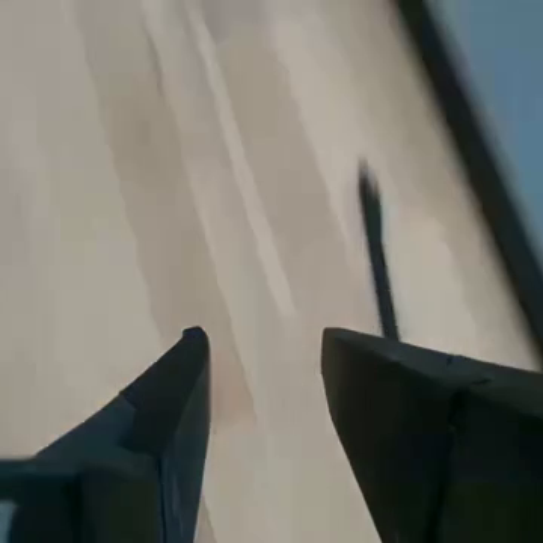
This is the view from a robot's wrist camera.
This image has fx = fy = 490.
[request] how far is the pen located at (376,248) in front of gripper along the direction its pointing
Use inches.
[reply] About 9.5 inches.
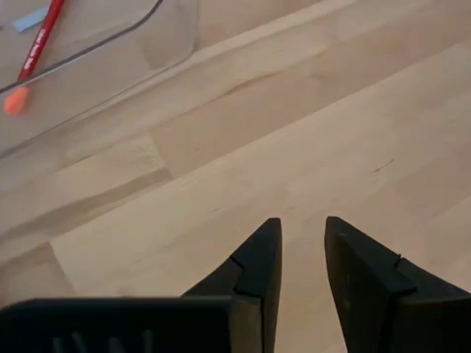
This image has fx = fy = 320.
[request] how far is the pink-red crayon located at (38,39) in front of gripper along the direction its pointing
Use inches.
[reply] About 7.2 inches.
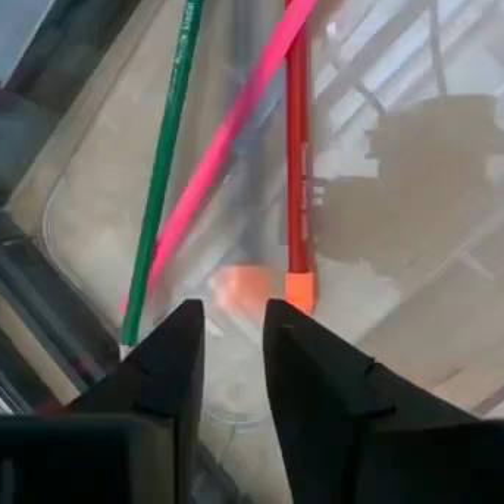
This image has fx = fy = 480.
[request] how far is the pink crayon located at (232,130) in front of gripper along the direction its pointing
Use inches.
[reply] About 3.6 inches.
